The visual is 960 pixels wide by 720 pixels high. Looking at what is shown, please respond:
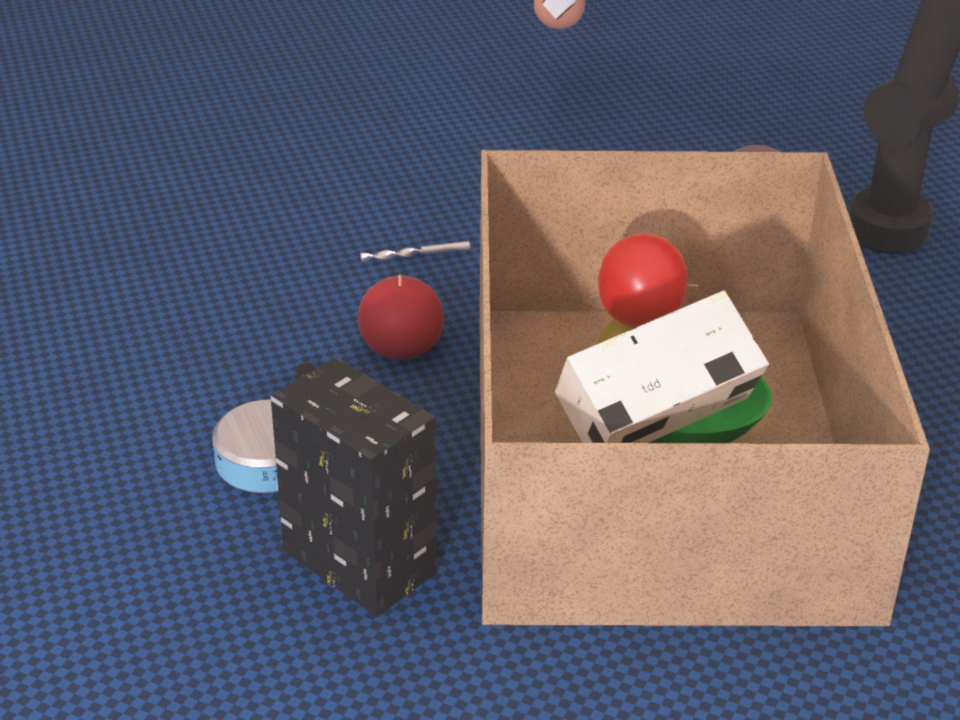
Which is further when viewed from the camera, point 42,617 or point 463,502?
point 463,502

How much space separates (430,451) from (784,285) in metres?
0.478

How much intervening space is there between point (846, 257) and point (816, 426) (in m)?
0.152

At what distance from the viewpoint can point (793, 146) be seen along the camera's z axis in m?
1.787

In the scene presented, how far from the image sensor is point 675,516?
1152 mm

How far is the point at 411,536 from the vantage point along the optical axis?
1.207 meters

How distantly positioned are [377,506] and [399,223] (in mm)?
552

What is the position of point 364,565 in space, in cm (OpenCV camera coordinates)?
(-8.4, 14.9, 119.7)

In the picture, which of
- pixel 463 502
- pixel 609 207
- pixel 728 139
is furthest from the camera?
pixel 728 139

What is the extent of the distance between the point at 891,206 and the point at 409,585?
664mm

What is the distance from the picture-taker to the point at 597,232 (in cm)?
147.8

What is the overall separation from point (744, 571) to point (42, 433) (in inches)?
23.54

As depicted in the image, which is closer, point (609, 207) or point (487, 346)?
point (487, 346)

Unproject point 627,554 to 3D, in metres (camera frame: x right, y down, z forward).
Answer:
(0.105, 0.138, 1.173)

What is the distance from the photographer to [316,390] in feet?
3.891

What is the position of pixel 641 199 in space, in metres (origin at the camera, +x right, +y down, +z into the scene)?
(0.142, -0.141, 1.458)

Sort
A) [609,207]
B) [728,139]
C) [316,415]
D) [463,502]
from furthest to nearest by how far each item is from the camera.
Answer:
[728,139] > [609,207] > [463,502] > [316,415]

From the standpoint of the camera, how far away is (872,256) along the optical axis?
1.615m

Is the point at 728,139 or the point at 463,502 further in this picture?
the point at 728,139

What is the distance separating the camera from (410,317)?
1427mm

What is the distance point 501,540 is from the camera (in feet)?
3.820

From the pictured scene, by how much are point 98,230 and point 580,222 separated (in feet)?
1.627

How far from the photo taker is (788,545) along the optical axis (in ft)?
3.834
